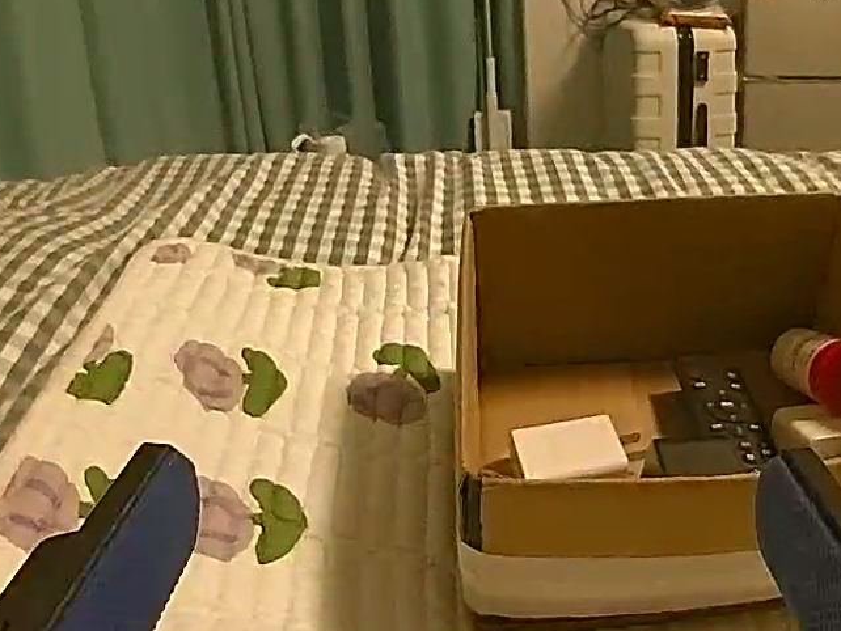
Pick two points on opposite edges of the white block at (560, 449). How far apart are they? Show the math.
True size ≈ 5.5 cm
Endpoints: (514, 453), (622, 445)
Size in pixels = √((622 − 514)² + (453 − 445)²) = 108 px
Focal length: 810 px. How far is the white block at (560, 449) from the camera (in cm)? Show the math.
Distance = focal length × true size ÷ size in pixels = 810 × 5.5 ÷ 108 = 41.2 cm
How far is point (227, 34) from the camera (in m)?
2.274
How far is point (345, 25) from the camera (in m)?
2.317
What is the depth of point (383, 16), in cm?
230.4
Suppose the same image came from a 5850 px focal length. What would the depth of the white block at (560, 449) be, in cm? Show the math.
Distance = focal length × true size ÷ size in pixels = 5850 × 5.5 ÷ 108 = 297.9 cm
